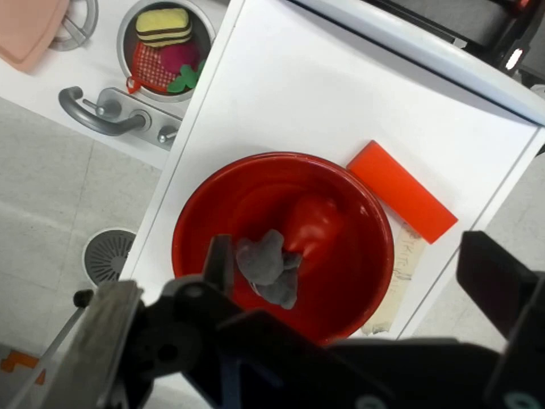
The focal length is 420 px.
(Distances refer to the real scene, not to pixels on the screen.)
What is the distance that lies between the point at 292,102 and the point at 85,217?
113.8 cm

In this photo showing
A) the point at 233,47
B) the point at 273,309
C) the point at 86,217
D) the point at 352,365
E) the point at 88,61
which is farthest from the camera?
the point at 86,217

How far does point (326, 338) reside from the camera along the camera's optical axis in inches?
12.72

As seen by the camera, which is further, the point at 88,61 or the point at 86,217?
the point at 86,217

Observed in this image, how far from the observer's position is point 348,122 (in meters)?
0.325

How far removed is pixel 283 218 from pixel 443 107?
0.150 meters

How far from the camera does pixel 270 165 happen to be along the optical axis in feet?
0.963

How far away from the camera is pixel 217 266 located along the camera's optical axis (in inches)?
5.11

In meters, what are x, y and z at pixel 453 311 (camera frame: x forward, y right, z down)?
(1.344, 0.585, 0.346)

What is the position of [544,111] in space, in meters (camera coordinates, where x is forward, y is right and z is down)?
(0.306, 0.200, -0.068)

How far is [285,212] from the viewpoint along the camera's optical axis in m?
0.338

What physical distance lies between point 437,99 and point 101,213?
3.828 ft

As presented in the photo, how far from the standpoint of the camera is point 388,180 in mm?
323

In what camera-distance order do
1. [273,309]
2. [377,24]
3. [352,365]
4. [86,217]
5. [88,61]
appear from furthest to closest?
[86,217]
[88,61]
[273,309]
[377,24]
[352,365]

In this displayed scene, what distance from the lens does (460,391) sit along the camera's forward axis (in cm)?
8.2

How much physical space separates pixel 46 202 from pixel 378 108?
1.229 m

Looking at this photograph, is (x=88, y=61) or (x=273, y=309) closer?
(x=273, y=309)

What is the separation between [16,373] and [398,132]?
1661 mm

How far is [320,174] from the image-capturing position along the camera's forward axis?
0.991 feet

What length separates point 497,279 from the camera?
13.5 centimetres

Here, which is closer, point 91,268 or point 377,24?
point 377,24

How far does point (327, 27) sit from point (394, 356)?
270 mm

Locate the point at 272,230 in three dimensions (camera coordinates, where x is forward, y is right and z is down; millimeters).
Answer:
(323, 0, 20)
